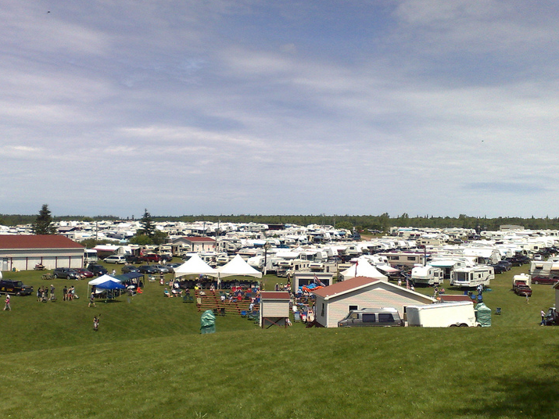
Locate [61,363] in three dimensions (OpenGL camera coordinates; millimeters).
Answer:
(-9376, -6622, -21707)

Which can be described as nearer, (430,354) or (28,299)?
(430,354)

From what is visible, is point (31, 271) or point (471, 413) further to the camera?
point (31, 271)

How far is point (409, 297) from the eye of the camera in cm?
3231

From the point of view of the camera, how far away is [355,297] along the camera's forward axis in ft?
104

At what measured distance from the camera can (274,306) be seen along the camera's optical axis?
35.0 metres

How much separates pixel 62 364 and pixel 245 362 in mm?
8503

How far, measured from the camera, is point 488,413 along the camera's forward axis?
468 inches

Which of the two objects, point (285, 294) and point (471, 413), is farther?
point (285, 294)

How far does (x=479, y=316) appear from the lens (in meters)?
26.5

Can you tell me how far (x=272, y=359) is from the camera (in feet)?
60.6

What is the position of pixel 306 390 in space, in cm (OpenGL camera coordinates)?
(76, -526, -1506)

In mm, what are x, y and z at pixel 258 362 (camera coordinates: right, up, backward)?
(-761, -5439, -18341)

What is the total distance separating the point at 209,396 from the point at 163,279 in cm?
5056

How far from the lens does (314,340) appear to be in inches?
842

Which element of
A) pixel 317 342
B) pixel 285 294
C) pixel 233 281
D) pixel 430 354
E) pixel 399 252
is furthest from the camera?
pixel 399 252

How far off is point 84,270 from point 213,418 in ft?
187

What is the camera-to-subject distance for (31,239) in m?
72.6

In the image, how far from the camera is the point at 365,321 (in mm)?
27078

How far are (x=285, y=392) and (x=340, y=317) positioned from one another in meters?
17.0

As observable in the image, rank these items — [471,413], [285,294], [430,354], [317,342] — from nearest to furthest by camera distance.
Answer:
[471,413] < [430,354] < [317,342] < [285,294]

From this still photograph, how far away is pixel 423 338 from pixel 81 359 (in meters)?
14.2

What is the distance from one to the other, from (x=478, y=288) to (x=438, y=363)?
41934mm
